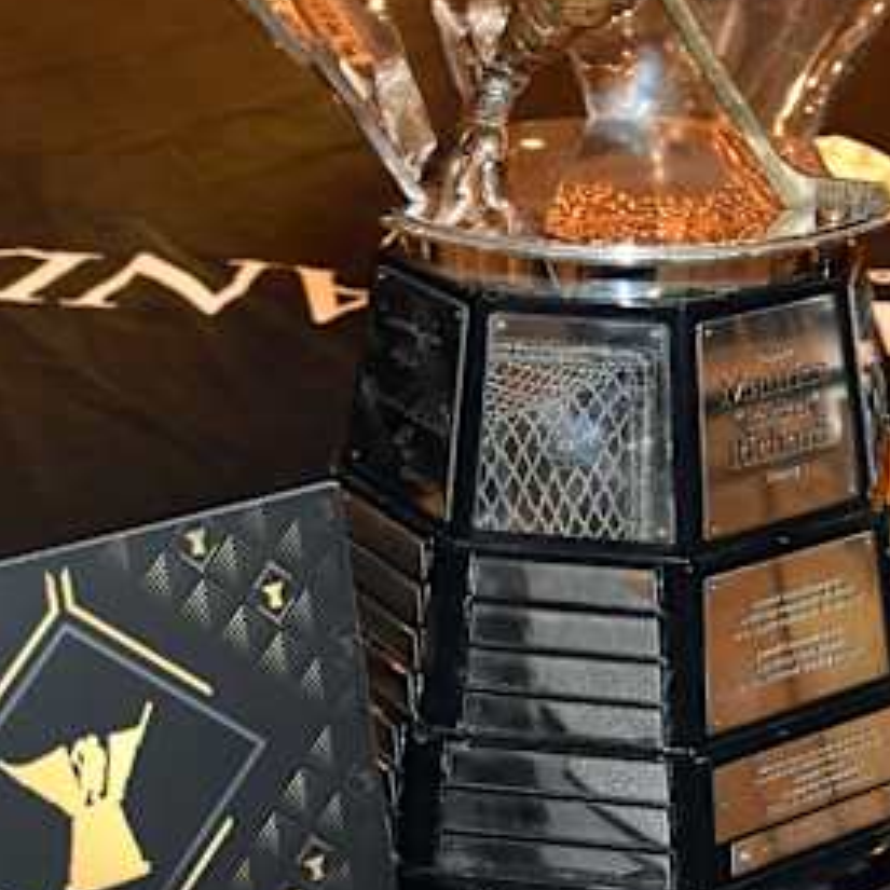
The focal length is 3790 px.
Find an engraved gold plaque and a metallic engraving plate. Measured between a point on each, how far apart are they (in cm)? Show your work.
Engraved gold plaque: at (775, 415), depth ≈ 132.7 cm
Metallic engraving plate: at (409, 393), depth ≈ 135.4 cm
Offset in the image plane ≈ 12.9 cm
Depth offset = 135.4 − 132.7 = 2.7 cm
Distance = √(offset in the image plane² + depth offset²) = √(12.9² + 2.7²) = 13.2 cm
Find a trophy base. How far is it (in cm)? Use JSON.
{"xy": [648, 635], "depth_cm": 132.2}
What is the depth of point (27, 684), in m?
1.053
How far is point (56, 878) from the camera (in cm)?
106.7
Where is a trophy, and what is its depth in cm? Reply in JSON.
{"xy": [635, 234], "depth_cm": 131.9}
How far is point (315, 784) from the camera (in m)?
1.114
